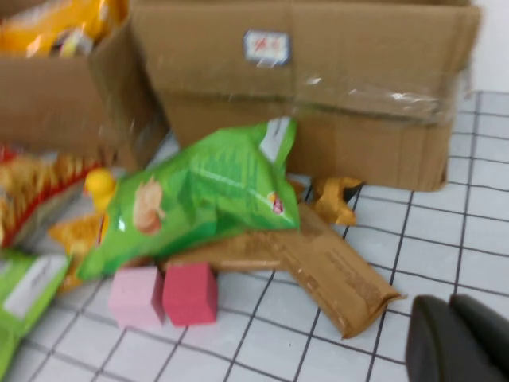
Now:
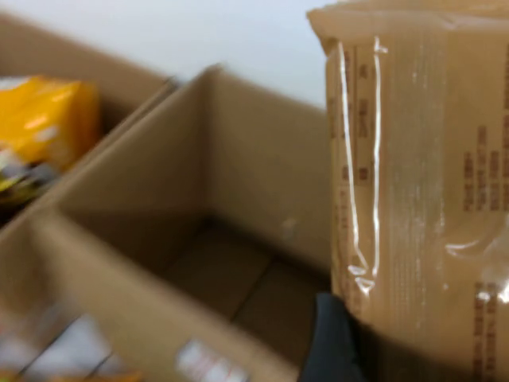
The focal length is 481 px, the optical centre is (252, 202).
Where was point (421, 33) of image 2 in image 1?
out of view
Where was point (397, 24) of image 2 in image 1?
out of view
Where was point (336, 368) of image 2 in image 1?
on the gripper
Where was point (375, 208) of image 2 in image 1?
out of view
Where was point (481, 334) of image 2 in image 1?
out of view
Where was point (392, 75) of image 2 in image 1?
out of view
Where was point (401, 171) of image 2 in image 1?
out of view
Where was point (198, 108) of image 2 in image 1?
out of view
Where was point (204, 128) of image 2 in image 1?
out of view
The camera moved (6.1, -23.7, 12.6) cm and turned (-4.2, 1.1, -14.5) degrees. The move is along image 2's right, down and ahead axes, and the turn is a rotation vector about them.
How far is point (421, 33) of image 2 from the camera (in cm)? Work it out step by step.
Match in image 1: out of view, so can't triangulate
Estimated depth ~ 8.6 cm
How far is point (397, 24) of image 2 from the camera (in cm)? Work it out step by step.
Match in image 1: out of view, so can't triangulate
Estimated depth ~ 8.7 cm
